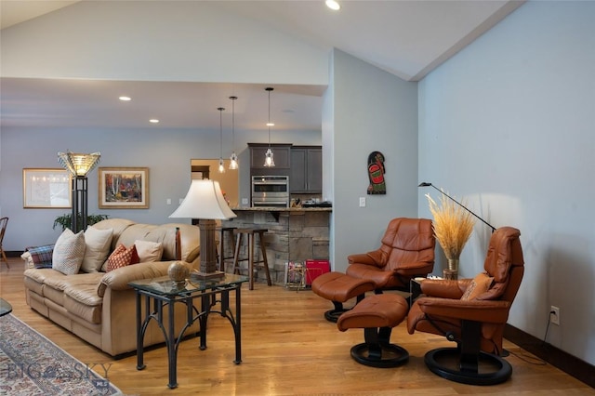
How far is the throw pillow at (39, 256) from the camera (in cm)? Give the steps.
Edges: (25, 251), (53, 251)
True span: about 29.2 cm
Apparent span = 53 - 25 = 28 px
Focal length: about 420 px
Distance from the camera = focal length * true span / apparent span = 420 * 29.2 / 28 = 438.0 cm
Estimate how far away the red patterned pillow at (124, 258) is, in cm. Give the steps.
Edges: (105, 269), (139, 259)
True span: about 33.7 cm
Apparent span = sqrt((139 - 105)^2 + (269 - 259)^2) = 35 px
Distance from the camera = focal length * true span / apparent span = 420 * 33.7 / 35 = 404.4 cm
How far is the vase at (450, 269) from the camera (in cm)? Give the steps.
Edges: (450, 259), (450, 279)
True span: about 18.3 cm
Apparent span = 279 - 259 = 20 px
Distance from the camera = focal length * true span / apparent span = 420 * 18.3 / 20 = 384.3 cm
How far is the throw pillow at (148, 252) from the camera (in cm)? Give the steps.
Edges: (135, 249), (163, 249)
True span: about 25.9 cm
Apparent span = 163 - 135 = 28 px
Distance from the camera = focal length * true span / apparent span = 420 * 25.9 / 28 = 388.5 cm
